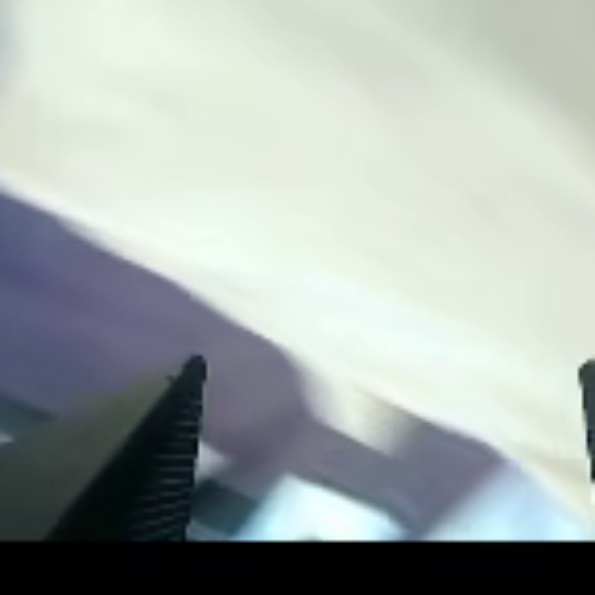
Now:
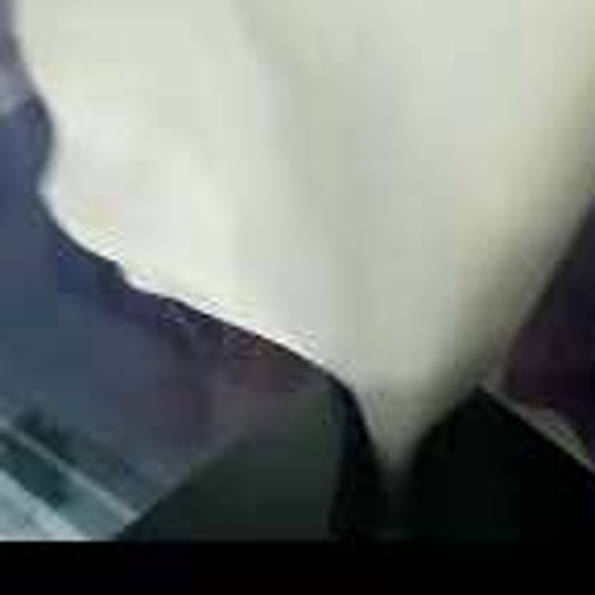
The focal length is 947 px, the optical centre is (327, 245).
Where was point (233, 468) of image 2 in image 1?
on the gripper
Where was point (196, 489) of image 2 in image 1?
on the gripper
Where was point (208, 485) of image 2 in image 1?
on the gripper
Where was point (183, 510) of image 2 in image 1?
on the gripper
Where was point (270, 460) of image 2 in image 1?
on the gripper
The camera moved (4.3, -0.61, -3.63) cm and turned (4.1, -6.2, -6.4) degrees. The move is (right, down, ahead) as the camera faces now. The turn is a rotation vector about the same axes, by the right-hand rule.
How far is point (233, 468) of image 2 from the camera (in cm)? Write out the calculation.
Match in image 1: it moves with the camera, so can't triangulate
Depth by eye ~ 11.5 cm
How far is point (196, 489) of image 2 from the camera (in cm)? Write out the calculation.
Match in image 1: it moves with the camera, so can't triangulate
Depth by eye ~ 11.2 cm
